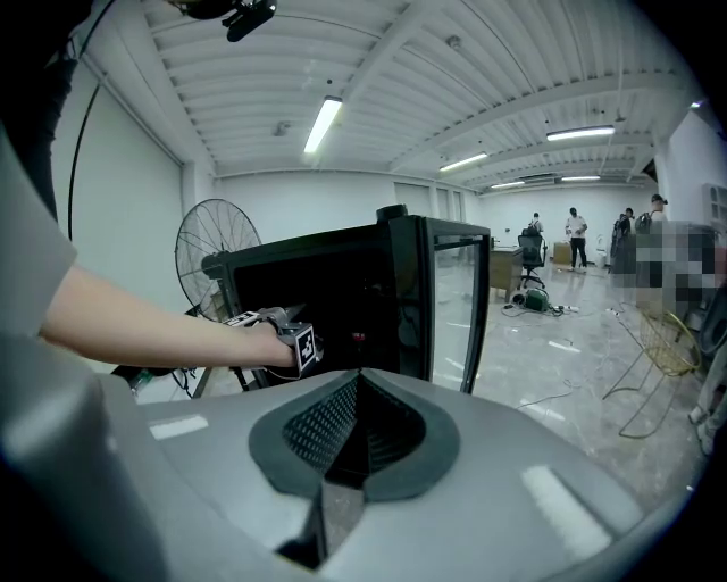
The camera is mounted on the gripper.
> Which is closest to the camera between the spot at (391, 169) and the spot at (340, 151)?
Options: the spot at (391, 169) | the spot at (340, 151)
the spot at (340, 151)
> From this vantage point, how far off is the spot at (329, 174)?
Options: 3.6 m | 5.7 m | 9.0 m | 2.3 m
3.6 m
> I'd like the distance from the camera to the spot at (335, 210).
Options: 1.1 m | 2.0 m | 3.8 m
3.8 m
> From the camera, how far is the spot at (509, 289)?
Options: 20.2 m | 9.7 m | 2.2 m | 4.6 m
2.2 m
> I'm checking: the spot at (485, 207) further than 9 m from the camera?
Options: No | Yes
No
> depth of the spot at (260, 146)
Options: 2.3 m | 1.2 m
2.3 m
